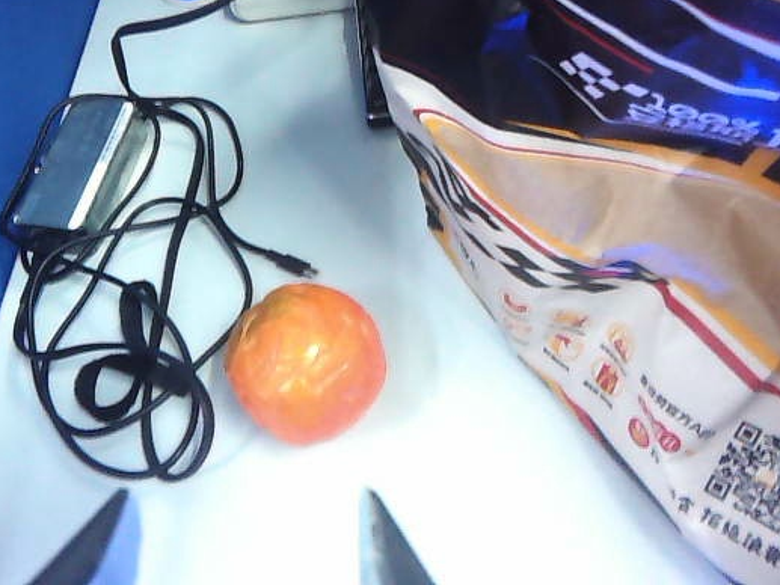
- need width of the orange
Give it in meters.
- 0.069 meters
